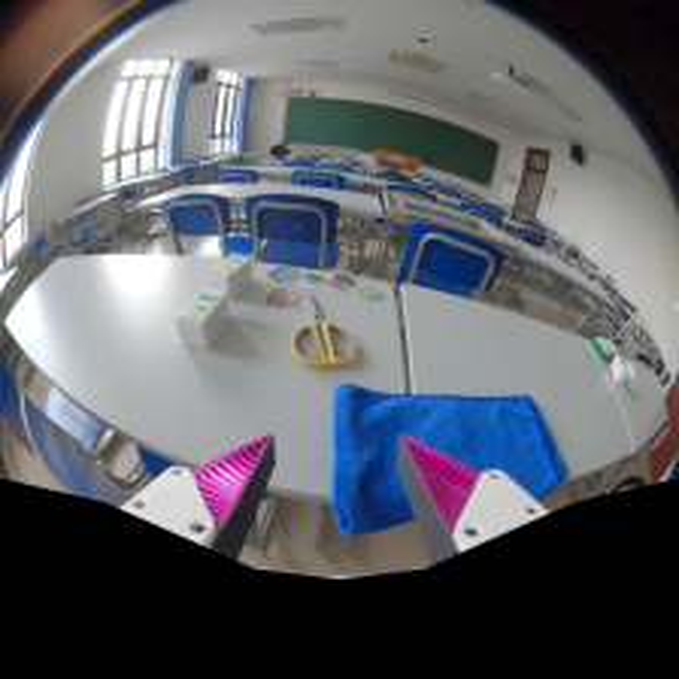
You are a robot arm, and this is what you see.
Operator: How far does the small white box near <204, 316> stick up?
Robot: 1.7 in
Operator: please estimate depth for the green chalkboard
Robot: 190.0 in
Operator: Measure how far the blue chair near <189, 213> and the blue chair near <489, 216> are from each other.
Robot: 79.1 in
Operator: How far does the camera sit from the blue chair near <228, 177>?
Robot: 61.9 in
